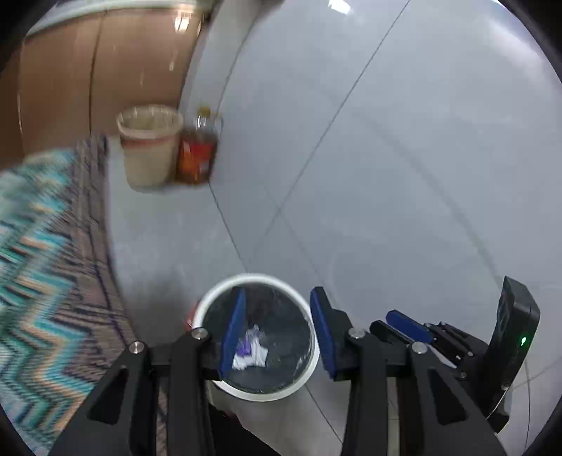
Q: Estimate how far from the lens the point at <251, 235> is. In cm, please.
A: approximately 69.4 centimetres
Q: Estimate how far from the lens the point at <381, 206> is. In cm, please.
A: approximately 31.7 centimetres
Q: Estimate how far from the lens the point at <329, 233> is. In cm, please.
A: approximately 42.2 centimetres
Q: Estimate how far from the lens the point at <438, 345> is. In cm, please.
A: approximately 13.4 centimetres
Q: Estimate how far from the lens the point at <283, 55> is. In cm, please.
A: approximately 42.1 centimetres
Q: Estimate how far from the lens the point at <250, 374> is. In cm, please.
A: approximately 44.5 centimetres
